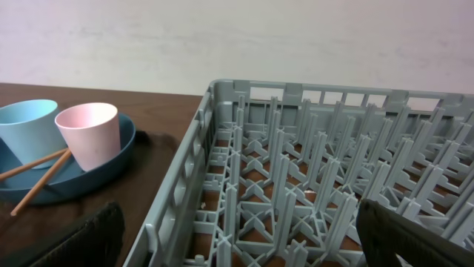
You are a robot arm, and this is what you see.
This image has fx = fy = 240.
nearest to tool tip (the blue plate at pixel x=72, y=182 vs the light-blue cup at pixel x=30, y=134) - The blue plate.
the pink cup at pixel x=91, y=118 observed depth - 34.9 centimeters.
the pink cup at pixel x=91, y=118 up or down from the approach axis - Down.
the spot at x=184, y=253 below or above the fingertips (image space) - Below.
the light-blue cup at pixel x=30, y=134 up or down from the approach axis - Down.
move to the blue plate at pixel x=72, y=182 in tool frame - Left 19.1 centimeters, down 9.8 centimeters, forward 15.7 centimeters.
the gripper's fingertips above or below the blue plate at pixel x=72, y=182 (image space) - Below.
